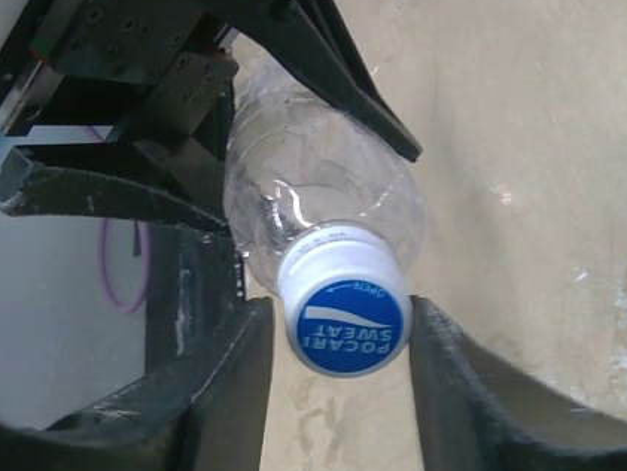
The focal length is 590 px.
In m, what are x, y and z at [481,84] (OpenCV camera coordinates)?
(0.107, -0.096, 0.368)

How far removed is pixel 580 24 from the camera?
336mm

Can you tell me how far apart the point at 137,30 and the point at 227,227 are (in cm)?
7.4

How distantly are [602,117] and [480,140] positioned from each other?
71 mm

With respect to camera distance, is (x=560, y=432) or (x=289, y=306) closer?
(x=560, y=432)

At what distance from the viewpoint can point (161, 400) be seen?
8.3 centimetres

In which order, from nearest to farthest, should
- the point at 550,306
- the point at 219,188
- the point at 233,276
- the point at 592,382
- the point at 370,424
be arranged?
the point at 219,188
the point at 592,382
the point at 550,306
the point at 370,424
the point at 233,276

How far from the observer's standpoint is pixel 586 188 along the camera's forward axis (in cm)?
30.7

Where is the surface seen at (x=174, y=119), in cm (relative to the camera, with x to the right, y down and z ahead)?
(-5.5, -4.6, 23.5)

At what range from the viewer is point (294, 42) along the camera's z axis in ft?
0.595

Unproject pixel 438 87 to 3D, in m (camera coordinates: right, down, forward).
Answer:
(0.084, -0.099, 0.389)

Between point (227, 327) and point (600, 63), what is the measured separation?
0.964ft

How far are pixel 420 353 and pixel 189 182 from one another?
0.410 ft

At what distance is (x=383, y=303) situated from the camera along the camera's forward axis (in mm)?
128

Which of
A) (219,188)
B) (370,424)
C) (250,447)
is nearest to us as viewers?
(250,447)

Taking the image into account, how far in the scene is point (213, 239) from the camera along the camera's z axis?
1.587 feet

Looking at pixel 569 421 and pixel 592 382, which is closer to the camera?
pixel 569 421

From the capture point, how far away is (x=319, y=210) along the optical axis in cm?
15.8

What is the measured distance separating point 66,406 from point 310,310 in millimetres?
496

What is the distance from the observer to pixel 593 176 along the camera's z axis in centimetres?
30.7

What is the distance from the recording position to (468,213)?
1.143 ft

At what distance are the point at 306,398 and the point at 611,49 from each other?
0.921 ft

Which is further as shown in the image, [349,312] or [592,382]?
[592,382]
